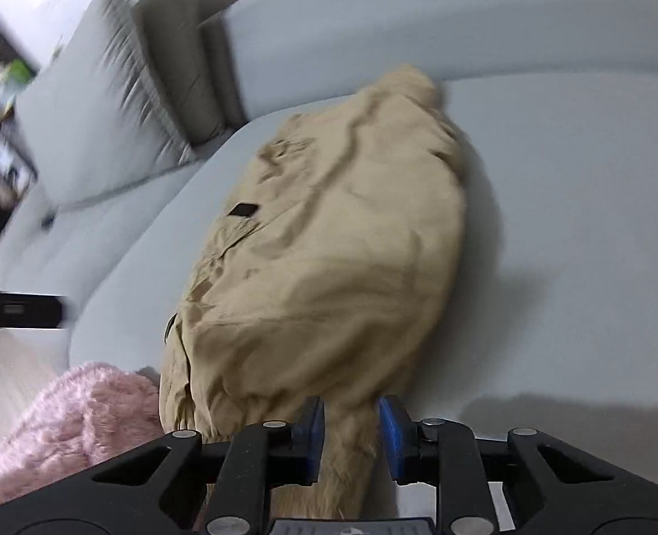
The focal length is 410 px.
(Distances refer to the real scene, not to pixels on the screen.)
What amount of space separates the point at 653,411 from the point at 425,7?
612 mm

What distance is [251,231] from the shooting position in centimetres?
41.5

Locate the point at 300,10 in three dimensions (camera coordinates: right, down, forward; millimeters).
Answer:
(-57, -463, 660)

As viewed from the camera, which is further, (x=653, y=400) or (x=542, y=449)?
(x=653, y=400)

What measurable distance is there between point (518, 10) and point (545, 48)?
0.221ft

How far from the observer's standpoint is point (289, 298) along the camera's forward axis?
256mm

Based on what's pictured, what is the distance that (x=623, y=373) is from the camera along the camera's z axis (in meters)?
0.194

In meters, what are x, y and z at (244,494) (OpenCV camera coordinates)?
(-0.015, 0.038, 0.064)

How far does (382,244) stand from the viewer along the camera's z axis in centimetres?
27.8

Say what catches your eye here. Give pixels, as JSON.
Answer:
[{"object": "pink fluffy sleeve", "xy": [68, 428]}]

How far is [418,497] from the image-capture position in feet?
0.634

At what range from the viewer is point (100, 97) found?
78.5cm

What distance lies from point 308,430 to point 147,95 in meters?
0.838

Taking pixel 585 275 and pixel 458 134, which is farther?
pixel 458 134

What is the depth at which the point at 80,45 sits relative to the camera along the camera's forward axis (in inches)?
28.61

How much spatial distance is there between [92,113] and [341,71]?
0.579m

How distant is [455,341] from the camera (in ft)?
0.854

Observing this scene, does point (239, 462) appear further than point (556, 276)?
No
